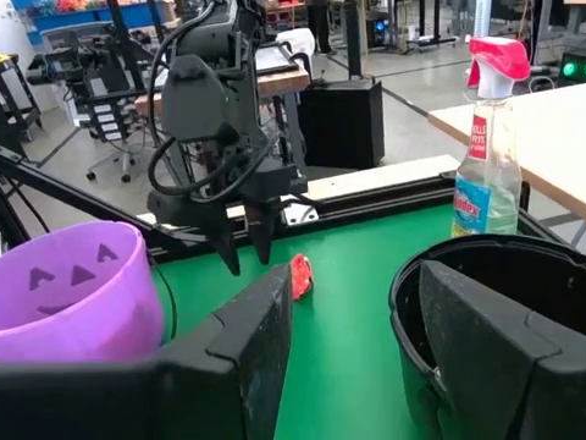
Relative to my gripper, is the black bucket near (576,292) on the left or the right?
right
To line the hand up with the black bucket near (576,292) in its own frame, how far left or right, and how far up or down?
20.2 cm to the right / 11.5 cm down
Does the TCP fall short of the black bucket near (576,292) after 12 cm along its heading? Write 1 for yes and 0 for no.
1
